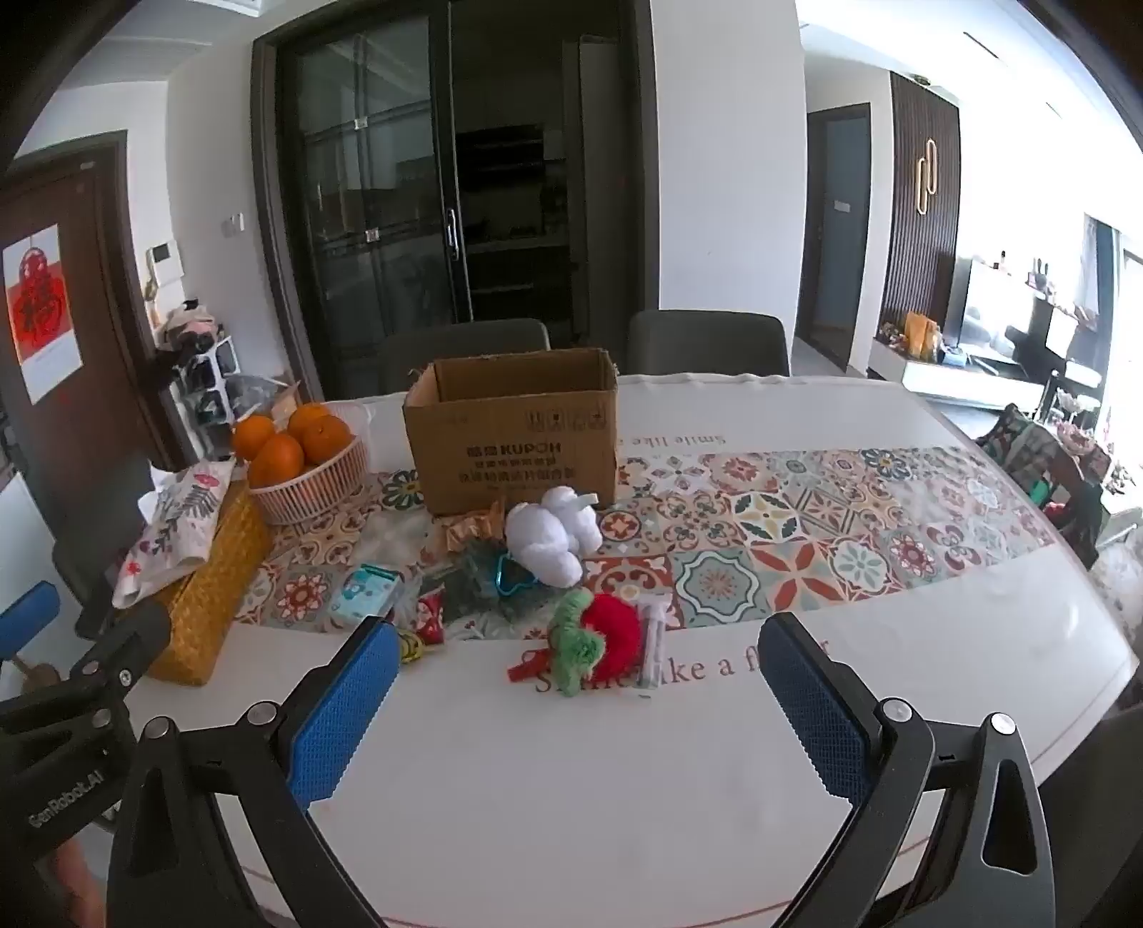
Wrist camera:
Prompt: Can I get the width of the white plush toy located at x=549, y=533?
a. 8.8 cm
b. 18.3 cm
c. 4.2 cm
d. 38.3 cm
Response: a

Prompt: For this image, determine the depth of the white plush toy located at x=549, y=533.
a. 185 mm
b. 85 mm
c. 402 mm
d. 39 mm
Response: c

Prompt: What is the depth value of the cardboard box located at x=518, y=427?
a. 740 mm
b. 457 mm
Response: b

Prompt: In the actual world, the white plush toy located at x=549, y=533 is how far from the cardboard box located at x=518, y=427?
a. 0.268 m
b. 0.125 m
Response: b

